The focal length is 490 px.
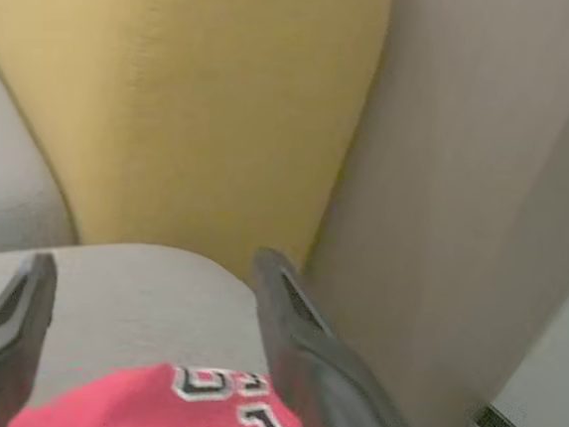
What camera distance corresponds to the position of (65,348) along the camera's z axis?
0.28m

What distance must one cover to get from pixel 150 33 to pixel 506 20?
31.1 cm

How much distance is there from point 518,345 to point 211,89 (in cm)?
54.0

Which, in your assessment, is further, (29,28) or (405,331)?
(29,28)

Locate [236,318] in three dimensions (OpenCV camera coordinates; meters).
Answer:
(-0.035, 0.078, 0.369)

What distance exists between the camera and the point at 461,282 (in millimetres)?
560

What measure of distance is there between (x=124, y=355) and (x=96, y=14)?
350 mm

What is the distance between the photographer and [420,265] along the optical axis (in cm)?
59.1

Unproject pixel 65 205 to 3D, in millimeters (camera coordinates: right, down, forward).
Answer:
(-253, -11, 536)

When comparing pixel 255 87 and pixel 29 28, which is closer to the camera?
pixel 255 87

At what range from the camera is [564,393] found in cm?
74.6

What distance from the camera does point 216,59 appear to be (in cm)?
43.9

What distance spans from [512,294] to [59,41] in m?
0.60

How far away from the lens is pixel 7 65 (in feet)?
2.82

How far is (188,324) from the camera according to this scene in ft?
1.11

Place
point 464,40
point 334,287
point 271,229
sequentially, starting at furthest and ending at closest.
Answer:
point 334,287, point 271,229, point 464,40

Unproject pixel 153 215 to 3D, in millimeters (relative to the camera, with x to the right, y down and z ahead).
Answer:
(-132, 2, 490)

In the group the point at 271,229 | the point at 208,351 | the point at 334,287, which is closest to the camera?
the point at 208,351

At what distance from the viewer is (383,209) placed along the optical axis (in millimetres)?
614

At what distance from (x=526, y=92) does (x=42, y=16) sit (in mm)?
586

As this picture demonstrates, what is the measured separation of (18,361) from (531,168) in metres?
0.50

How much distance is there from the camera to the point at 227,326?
35.4cm
